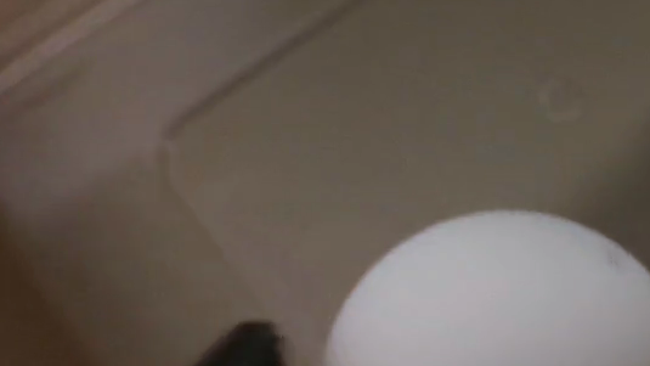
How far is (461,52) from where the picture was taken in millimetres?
255

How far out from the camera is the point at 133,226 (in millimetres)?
246

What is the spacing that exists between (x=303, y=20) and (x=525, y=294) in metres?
0.155

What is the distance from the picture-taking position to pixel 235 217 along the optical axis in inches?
9.72

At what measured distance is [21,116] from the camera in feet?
0.819

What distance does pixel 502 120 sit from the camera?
252 mm

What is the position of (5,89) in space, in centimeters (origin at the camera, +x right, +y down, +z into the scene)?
(-6.8, -2.1, 25.0)

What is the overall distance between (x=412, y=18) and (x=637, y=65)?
0.181ft

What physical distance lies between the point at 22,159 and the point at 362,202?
7.3 centimetres

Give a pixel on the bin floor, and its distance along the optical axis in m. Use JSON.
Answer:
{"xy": [487, 41], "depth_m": 0.255}

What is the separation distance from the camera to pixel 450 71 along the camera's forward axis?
25.4 cm

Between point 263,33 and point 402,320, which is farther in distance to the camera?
point 263,33

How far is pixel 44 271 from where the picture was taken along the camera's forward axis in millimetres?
243

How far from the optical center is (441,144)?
251 mm

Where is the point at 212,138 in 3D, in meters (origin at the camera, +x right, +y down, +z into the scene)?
(-0.025, -0.010, 0.251)

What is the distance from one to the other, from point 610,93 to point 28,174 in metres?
0.131

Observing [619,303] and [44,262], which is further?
[44,262]
